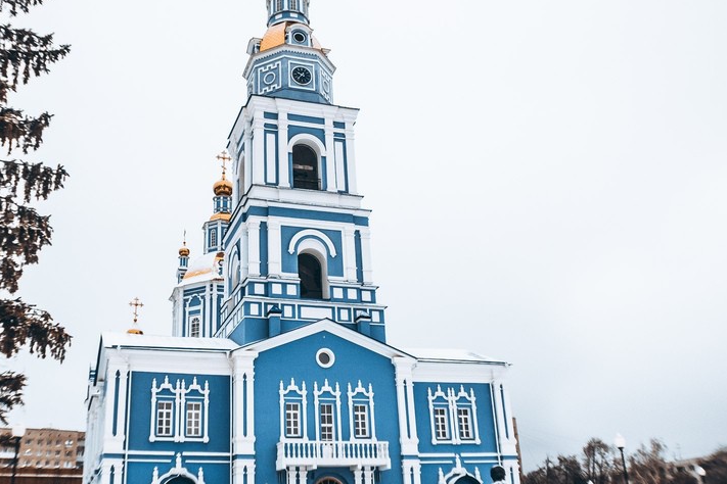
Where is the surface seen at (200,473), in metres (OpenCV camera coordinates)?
(-6.62, 9.34, 27.50)

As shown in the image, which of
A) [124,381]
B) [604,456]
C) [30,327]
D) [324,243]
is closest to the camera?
[30,327]

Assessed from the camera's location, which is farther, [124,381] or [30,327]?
[124,381]

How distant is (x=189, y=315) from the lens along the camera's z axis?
2143 inches

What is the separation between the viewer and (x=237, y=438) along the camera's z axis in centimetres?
2767

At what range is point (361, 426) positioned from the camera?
2994 cm

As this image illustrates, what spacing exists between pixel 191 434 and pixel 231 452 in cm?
181

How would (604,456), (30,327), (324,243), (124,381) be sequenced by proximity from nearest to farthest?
(30,327) → (124,381) → (324,243) → (604,456)

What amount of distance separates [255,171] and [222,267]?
2117 cm

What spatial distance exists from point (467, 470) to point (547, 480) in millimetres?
28930

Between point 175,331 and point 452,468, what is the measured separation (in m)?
32.9

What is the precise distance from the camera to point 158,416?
27.8 meters

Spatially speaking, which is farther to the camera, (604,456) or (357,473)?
(604,456)

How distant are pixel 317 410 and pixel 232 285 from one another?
8379 mm

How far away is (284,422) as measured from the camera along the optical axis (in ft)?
94.5

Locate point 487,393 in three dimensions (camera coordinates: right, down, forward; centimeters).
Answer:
(565, 708, 3319)

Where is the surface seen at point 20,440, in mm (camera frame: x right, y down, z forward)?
(-7179, 4170, 13848)

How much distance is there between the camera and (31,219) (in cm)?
799

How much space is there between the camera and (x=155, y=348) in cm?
2815

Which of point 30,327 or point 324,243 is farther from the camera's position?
point 324,243

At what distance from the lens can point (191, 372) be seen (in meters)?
28.7

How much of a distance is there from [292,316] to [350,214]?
5.85 meters

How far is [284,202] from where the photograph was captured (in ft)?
106
